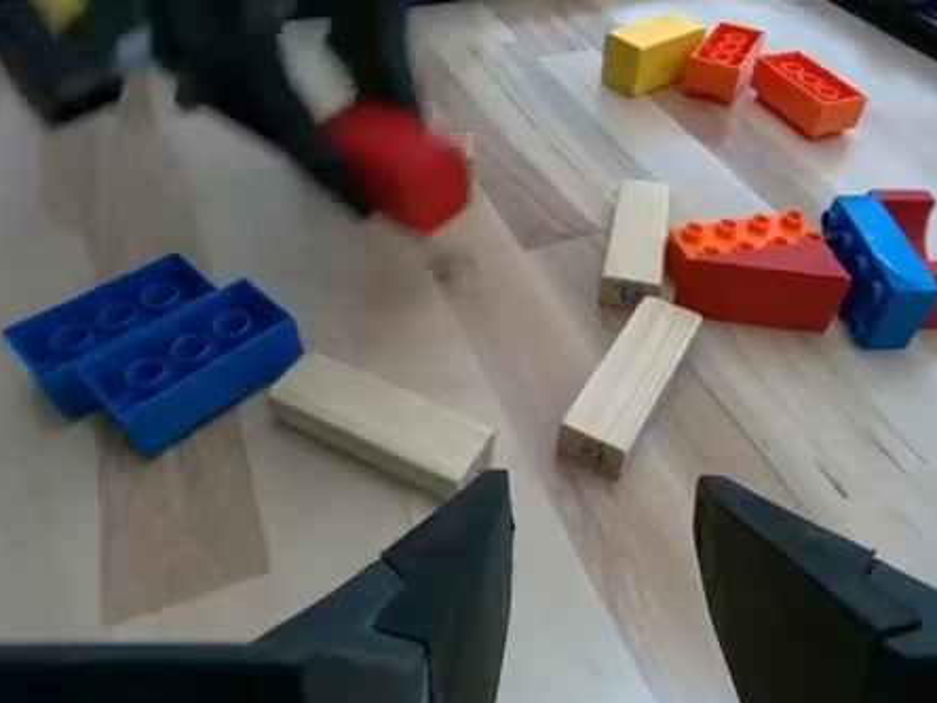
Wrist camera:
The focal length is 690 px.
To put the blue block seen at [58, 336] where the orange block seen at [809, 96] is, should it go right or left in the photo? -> Right
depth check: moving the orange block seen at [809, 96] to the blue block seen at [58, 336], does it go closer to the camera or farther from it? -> Closer
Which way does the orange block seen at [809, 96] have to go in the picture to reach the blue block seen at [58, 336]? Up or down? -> Down
